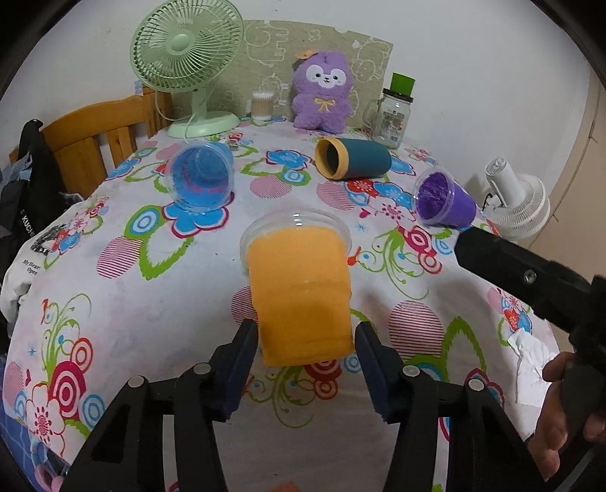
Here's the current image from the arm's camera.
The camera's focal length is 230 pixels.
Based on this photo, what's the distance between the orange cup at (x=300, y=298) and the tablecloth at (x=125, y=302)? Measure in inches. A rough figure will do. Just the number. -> 6
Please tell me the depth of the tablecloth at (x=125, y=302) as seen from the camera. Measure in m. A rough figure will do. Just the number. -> 0.15
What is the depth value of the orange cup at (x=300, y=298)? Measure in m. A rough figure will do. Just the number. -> 0.12
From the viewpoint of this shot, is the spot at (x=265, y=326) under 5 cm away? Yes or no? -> No
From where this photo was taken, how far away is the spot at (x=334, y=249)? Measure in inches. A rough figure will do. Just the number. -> 5
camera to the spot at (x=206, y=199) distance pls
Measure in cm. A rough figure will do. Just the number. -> 24
